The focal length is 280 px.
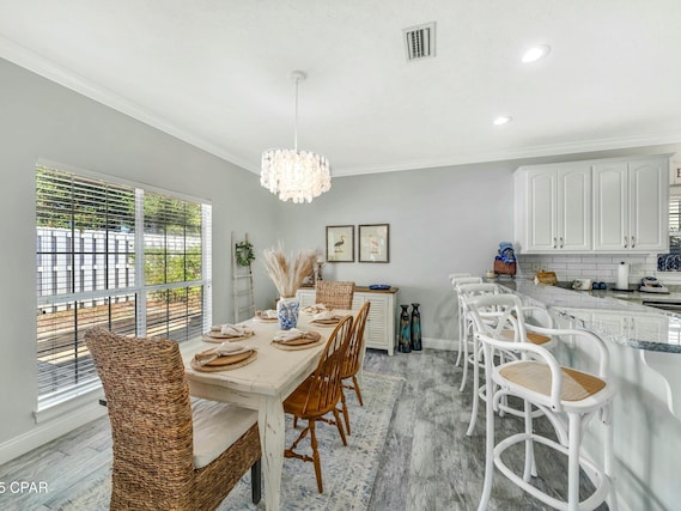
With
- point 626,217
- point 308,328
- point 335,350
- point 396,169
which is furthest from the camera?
point 396,169

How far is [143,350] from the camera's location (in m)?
1.05

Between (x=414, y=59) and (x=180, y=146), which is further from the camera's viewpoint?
(x=180, y=146)

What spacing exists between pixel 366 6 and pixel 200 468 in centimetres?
234

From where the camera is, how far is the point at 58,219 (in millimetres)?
2110

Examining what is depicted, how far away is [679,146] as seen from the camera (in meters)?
3.01

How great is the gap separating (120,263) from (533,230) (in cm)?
431

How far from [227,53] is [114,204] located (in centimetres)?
161

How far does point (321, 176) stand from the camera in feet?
7.42

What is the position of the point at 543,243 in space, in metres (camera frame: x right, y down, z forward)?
(2.39, -0.14, 3.28)

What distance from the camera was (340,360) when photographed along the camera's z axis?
1676mm

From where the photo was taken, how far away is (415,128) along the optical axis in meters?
2.97

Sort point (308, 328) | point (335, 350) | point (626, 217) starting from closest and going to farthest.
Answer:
point (335, 350) → point (308, 328) → point (626, 217)

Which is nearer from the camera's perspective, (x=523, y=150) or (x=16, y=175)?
(x=16, y=175)

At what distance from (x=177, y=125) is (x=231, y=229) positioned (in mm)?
1317

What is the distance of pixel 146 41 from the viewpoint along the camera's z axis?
1.77m

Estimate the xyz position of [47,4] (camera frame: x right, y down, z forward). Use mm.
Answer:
(-1545, -1326, 1517)

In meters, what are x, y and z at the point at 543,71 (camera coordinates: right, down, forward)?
(1.46, -1.32, 2.00)

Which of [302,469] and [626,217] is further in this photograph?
[626,217]

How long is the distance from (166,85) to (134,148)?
723mm

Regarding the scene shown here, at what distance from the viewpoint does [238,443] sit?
4.41 ft

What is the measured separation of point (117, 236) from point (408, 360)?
130 inches

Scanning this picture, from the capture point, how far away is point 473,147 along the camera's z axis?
350cm
